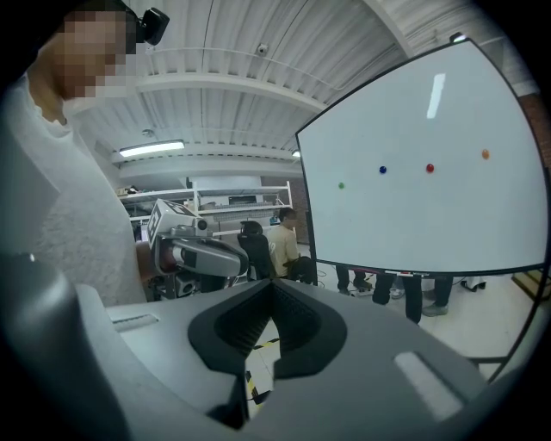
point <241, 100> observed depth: 1.48 m
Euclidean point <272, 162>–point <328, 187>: 3.16 m
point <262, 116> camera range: 1.90 m
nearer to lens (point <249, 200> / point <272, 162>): point <272, 162>
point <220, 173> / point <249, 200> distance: 2.53 m
